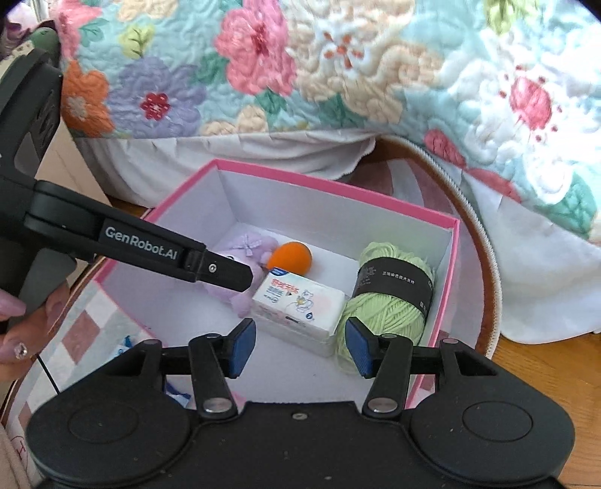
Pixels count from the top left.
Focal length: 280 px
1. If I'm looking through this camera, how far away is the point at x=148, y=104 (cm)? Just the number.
31.8
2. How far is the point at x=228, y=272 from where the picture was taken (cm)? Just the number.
15.7
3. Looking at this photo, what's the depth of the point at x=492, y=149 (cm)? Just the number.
16.3
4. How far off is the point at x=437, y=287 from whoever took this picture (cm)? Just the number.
22.3
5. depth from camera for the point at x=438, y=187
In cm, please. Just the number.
24.5
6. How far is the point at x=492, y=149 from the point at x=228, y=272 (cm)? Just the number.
20.8
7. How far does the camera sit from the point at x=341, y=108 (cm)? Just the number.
25.1
